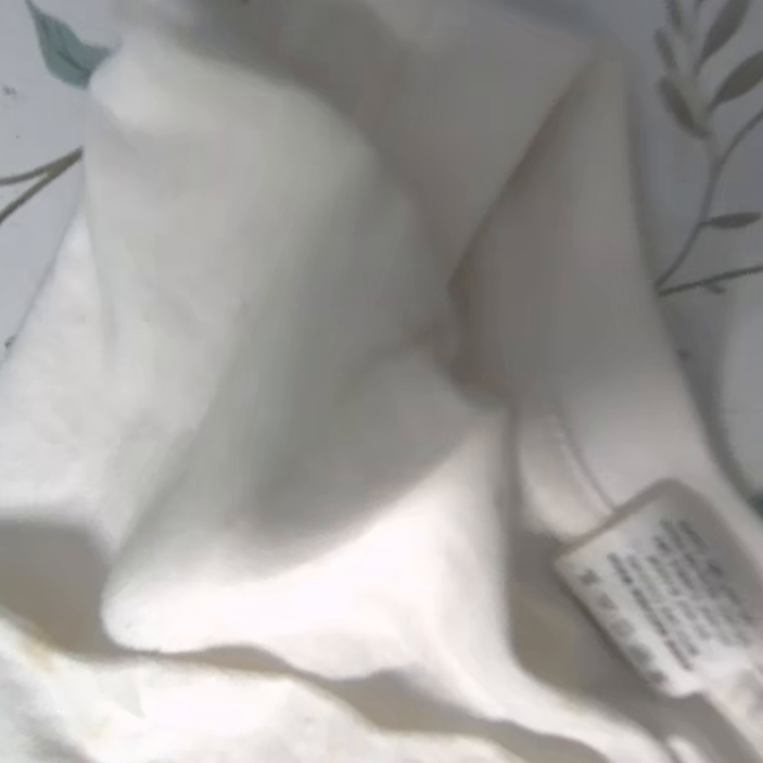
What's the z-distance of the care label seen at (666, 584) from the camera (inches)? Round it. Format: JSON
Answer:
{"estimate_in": 5}
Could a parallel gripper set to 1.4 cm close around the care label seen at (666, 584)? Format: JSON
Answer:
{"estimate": false}
